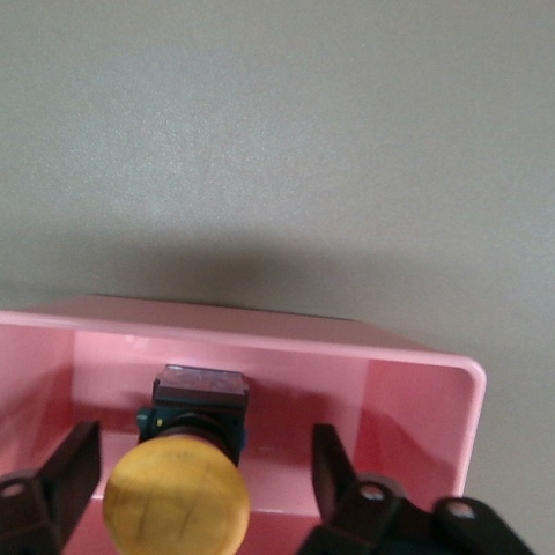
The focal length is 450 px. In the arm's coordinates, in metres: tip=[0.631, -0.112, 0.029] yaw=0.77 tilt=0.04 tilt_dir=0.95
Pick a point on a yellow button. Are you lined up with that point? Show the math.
Yellow button: at (176, 501)
Spot straight below the gripper: (209, 442)
Offset right in the image ≈ -0.007 m
Offset up in the image ≈ 0.010 m, ignoring height (the point only appears below the landing spot because of the viewpoint)
Image right, in the arm's axes = (cos(yaw), sin(yaw)) = (cos(0.77), sin(0.77)) = (0.718, 0.696)
Image up, in the arm's axes = (-sin(yaw), cos(yaw)) = (-0.696, 0.718)
Move = offset right × image right + offset up × image up = -0.007 × (0.718, 0.696) + 0.010 × (-0.696, 0.718) = (-0.012, 0.002) m
Target = tip + move = (0.631, -0.112) + (-0.012, 0.002) = (0.619, -0.110) m
Length of the move = √((-0.012)² + 0.002²) = 0.012 m
Lined up (within 0.02 m)? 0.012 < 0.02, so yes
